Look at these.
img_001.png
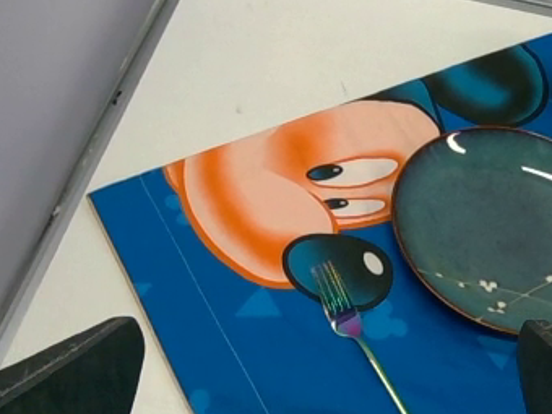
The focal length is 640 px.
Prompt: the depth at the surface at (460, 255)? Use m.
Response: about 0.506 m

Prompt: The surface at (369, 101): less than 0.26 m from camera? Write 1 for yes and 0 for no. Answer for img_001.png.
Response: 0

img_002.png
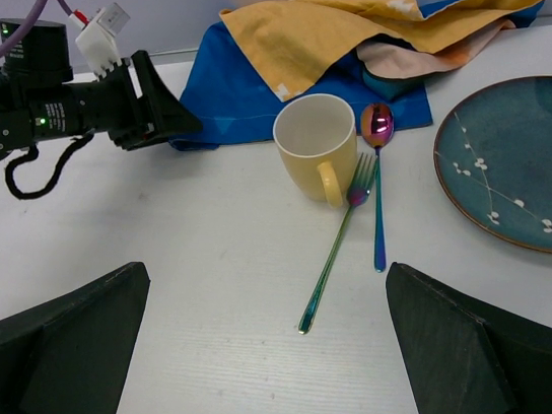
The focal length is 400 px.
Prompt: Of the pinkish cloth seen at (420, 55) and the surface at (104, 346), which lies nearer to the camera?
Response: the surface at (104, 346)

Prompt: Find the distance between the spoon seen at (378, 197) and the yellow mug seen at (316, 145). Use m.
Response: about 0.090 m

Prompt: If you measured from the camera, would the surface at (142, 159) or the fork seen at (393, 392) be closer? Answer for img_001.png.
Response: the fork seen at (393, 392)

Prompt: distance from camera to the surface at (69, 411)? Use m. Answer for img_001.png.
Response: about 0.114 m

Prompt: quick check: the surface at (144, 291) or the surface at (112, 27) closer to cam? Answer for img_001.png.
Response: the surface at (144, 291)

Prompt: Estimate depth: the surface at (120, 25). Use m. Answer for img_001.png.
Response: about 0.672 m

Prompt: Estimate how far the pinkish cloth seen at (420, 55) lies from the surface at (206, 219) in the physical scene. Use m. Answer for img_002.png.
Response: about 0.338 m

